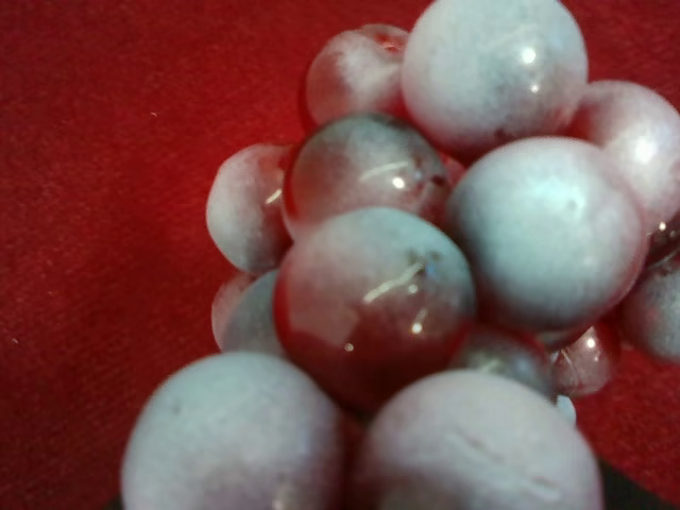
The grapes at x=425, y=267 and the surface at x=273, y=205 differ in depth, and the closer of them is the grapes at x=425, y=267.
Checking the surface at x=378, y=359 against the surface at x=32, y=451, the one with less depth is the surface at x=378, y=359.
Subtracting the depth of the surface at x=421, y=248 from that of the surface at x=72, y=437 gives 85 millimetres.
